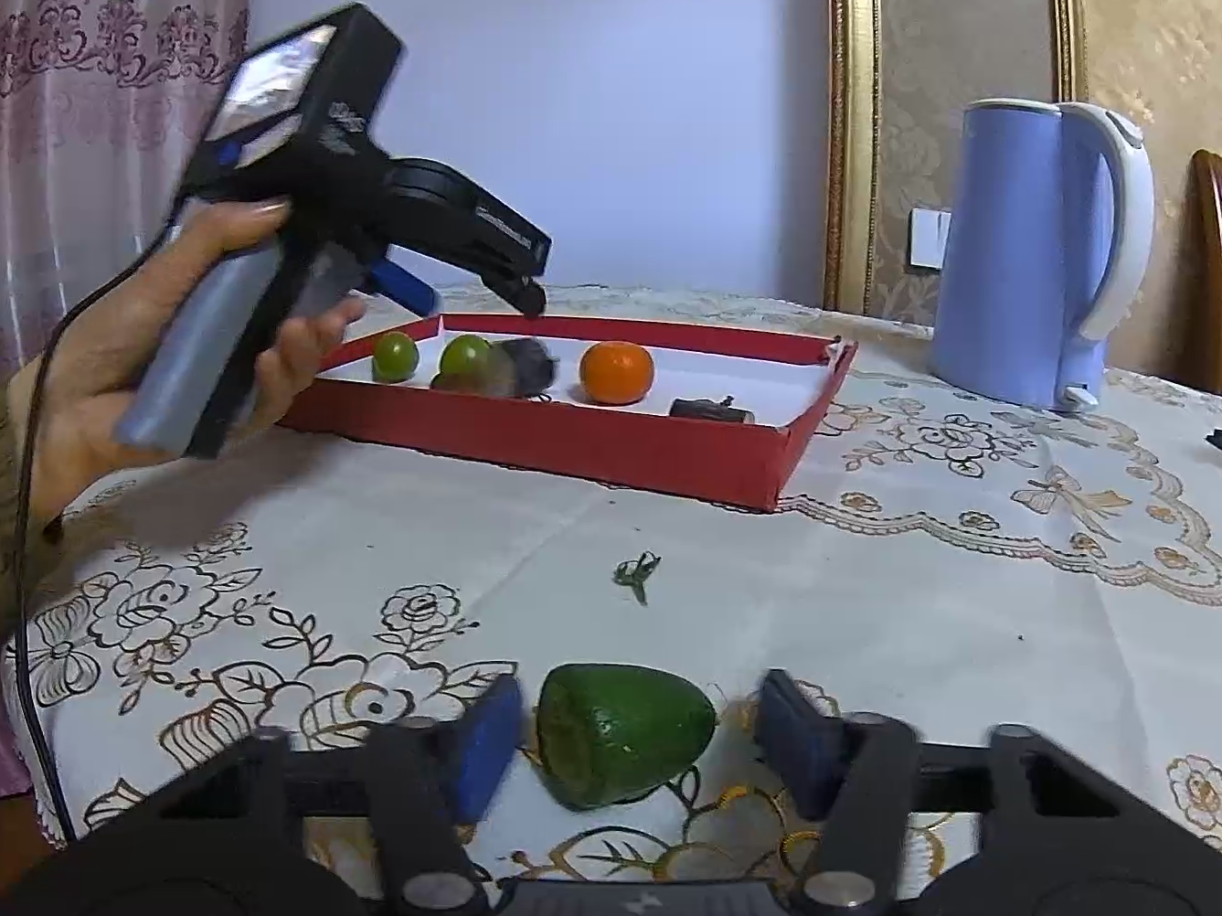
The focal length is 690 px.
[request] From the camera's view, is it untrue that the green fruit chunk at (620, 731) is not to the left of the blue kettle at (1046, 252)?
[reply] yes
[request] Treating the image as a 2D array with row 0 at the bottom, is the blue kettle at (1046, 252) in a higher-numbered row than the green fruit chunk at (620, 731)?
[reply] yes
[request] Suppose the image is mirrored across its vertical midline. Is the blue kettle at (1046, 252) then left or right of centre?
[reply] left
